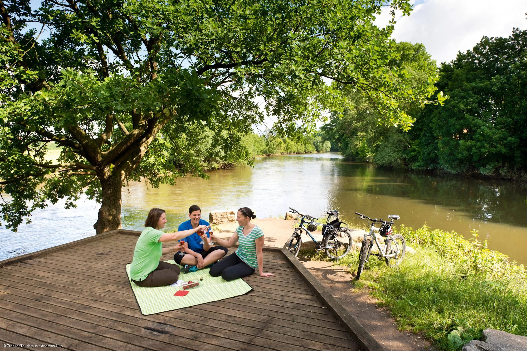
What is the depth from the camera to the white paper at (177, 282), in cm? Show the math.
Edge pixels: (169, 285), (186, 283)
Real size across the view ≈ 22.2 cm
Size in the image = √((186 - 169)² + (285 - 283)²) = 17 px
Focal length ≈ 320 px
Depth = focal length · real size / size in the image = 320 · 22.2 / 17 = 417.9 cm
